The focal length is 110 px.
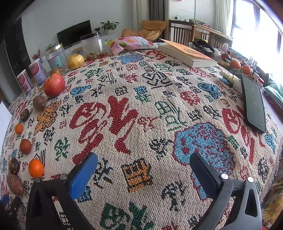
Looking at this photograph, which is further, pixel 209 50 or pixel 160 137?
pixel 209 50

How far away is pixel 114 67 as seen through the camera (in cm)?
28.6

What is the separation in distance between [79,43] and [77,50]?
0.34 meters

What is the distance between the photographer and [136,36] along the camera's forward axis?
1.55 meters

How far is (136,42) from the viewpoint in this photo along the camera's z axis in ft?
1.16

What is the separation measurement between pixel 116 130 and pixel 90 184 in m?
0.08

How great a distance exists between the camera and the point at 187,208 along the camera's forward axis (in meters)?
0.09

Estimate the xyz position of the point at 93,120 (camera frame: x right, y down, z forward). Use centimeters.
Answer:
(-8.2, -0.3, 16.6)

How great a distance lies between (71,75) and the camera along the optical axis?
0.966 ft

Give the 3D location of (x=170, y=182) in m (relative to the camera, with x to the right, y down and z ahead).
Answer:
(0.031, 0.069, 0.106)

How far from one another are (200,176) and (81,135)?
16.5cm

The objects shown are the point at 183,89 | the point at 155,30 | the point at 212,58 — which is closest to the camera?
the point at 183,89

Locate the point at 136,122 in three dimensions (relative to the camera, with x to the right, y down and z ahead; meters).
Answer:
(-0.010, 0.001, 0.160)

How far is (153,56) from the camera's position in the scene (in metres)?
0.33

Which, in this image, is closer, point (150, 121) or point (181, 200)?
point (181, 200)

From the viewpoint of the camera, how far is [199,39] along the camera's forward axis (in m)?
0.54

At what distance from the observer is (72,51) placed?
172.8cm

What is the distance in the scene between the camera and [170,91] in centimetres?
20.3

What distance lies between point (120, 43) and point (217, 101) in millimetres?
380

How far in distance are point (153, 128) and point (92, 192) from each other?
0.12 m

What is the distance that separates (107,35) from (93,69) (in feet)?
8.30

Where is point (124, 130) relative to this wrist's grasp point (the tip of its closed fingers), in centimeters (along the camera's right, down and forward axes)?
(-2.7, -2.5, 2.4)

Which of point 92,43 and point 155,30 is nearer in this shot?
point 92,43

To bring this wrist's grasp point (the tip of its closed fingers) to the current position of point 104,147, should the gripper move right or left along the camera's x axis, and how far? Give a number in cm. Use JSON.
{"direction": "left", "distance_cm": 5.2}

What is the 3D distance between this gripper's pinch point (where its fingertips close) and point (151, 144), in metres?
0.02

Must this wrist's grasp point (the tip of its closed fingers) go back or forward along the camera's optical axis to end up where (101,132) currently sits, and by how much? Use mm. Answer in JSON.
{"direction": "forward", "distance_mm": 22}

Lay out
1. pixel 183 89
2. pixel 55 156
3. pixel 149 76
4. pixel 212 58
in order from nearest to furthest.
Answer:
pixel 55 156 → pixel 183 89 → pixel 149 76 → pixel 212 58
